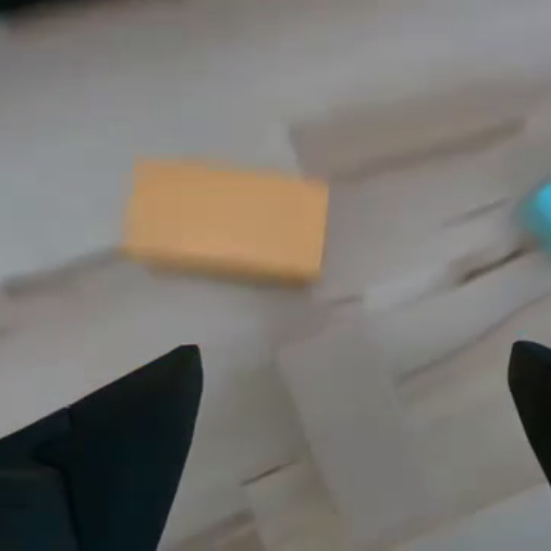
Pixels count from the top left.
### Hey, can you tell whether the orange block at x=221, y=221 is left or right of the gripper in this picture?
left

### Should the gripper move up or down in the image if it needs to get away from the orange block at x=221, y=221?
down

